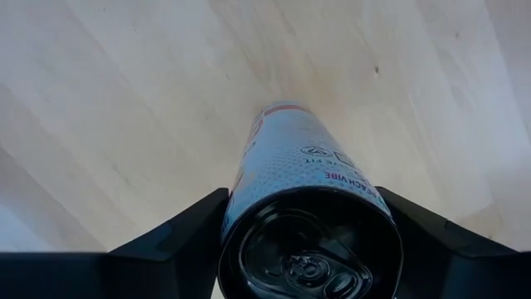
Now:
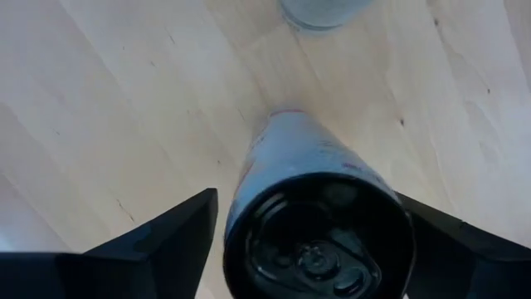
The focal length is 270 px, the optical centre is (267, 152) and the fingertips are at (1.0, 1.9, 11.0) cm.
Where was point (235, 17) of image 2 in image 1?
out of view
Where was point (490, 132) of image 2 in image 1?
[462, 78]
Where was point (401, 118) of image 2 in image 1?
[376, 65]
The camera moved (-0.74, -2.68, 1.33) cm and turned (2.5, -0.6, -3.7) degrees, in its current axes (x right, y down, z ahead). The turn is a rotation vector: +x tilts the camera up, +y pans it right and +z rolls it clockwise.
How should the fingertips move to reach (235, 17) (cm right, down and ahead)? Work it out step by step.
In image 1: out of view, so can't triangulate
Depth by eye ≈ 19.4 cm
Right of the camera = (x − centre x) × depth / focal length = (235 − 267) × 19.4 / 270 = -2.3 cm
Down from the camera = (y − centre y) × depth / focal length = (17 − 152) × 19.4 / 270 = -9.7 cm
From the fingertips = (right, down, depth) − fingertips = (-2.3, -9.7, 19.4) − (1.0, 1.9, 11.0) = (-3.3, -11.6, 8.4) cm
If I closed now, would that point be between the fingertips? no
